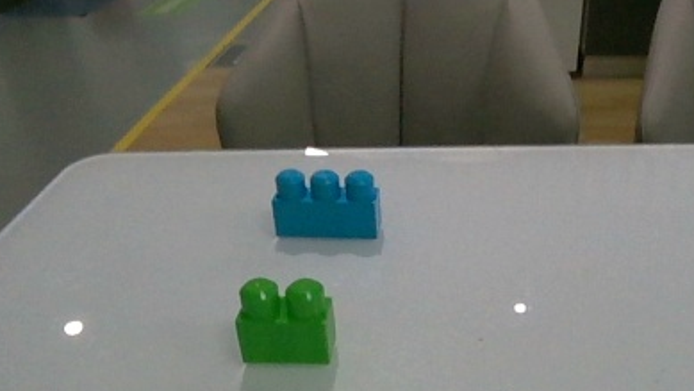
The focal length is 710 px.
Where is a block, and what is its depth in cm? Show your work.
Pixel: (323, 209)
Edge pixels: (272, 204), (379, 204)
Size in the image = 379 − 272 = 107 px
True size ≈ 9.9 cm
Distance = focal length × true size / size in the image = 710 × 9.9 / 107 = 65.7 cm
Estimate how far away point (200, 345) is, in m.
0.54
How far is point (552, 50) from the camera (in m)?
0.96
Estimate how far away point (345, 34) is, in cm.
98.7
